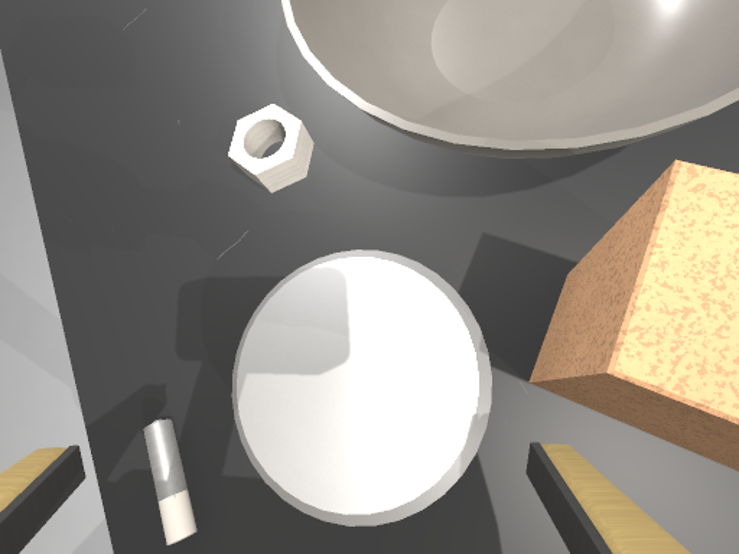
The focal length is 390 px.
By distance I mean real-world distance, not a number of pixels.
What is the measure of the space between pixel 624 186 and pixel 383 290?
0.107 meters

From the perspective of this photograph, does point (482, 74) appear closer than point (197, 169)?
Yes

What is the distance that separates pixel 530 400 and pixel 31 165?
291mm

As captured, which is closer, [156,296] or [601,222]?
[601,222]

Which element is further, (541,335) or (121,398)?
(121,398)

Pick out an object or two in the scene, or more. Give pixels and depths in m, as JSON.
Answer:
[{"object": "box", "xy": [658, 316], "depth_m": 0.068}, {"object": "can", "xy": [361, 388], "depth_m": 0.120}, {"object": "battery", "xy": [169, 481], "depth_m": 0.151}, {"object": "nut", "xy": [261, 139], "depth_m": 0.191}]

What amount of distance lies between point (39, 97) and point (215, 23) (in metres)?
0.122

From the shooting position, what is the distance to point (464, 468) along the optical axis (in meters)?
0.111

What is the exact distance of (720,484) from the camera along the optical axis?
123mm

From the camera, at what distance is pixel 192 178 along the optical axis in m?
0.202

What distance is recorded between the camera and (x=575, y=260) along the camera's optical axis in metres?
0.151

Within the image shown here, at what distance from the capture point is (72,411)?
93.6 cm

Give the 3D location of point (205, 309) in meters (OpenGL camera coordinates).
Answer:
(-0.074, -0.015, -0.179)

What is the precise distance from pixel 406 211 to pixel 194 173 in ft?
0.371

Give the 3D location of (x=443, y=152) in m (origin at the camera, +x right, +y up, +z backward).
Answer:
(0.033, 0.056, -0.176)

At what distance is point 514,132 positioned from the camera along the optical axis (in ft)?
0.525

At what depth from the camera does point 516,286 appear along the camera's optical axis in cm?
15.3

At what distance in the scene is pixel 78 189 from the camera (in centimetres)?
21.6
